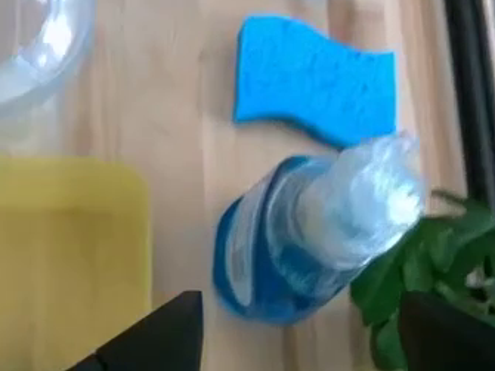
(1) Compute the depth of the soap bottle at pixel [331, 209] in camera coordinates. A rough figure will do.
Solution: Approximately 0.14 meters.
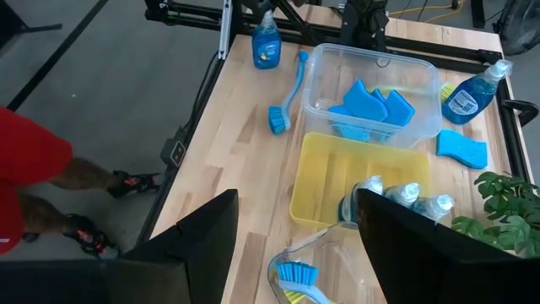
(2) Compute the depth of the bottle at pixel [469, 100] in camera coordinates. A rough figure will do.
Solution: Approximately 0.60 meters.
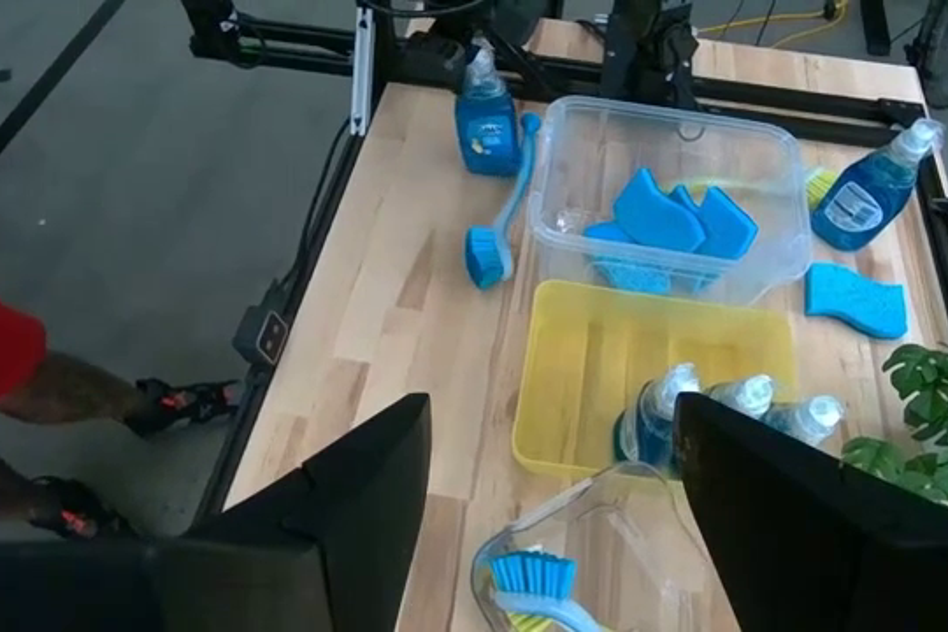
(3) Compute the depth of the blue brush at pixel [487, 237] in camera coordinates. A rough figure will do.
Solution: Approximately 0.63 meters.
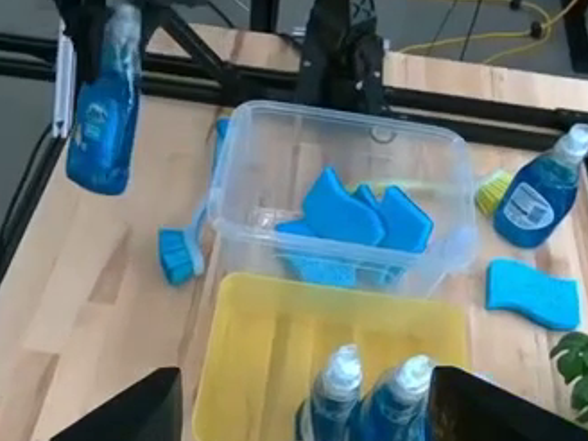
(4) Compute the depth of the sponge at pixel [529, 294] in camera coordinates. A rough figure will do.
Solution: Approximately 0.67 meters.
